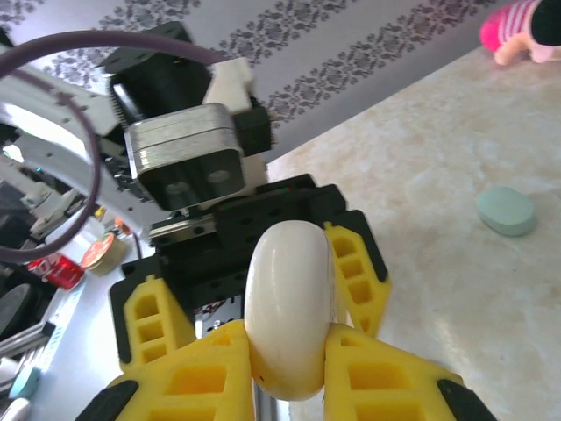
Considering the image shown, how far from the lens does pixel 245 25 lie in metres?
0.609

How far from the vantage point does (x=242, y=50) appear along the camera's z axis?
2.082 ft

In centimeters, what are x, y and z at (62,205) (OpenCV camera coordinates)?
(-77.9, -3.1, 122.1)

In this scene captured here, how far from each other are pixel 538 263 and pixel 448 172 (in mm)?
169

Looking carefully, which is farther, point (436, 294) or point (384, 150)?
point (384, 150)

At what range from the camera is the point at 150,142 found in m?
0.131

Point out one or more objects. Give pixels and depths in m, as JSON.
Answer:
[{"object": "pale green case", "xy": [506, 210], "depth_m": 0.349}]

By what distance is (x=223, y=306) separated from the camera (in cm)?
49.3

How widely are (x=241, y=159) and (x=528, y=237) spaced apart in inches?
13.35

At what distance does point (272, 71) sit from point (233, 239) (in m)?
0.557

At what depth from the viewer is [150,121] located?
13.5 cm

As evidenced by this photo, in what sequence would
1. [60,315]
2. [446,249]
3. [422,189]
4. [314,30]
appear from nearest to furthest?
[446,249]
[422,189]
[314,30]
[60,315]

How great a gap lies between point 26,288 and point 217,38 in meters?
1.451

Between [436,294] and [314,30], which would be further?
[314,30]

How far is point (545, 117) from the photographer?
0.432 metres

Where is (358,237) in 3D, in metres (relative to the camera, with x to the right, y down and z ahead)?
(0.038, 0.011, 0.172)

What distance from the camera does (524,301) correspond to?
309mm

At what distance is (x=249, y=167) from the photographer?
18.1 centimetres
